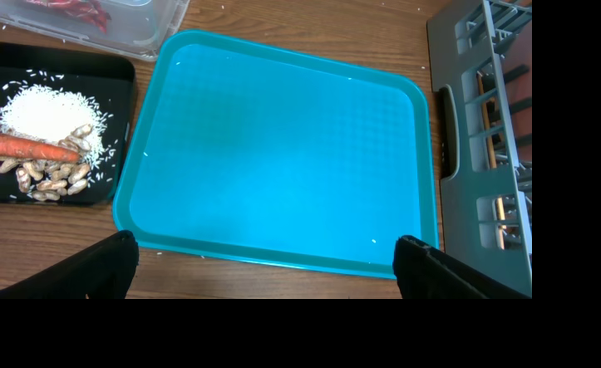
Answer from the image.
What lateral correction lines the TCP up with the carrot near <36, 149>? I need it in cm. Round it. Left: 25 cm
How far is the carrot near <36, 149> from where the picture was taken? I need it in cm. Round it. About 29 cm
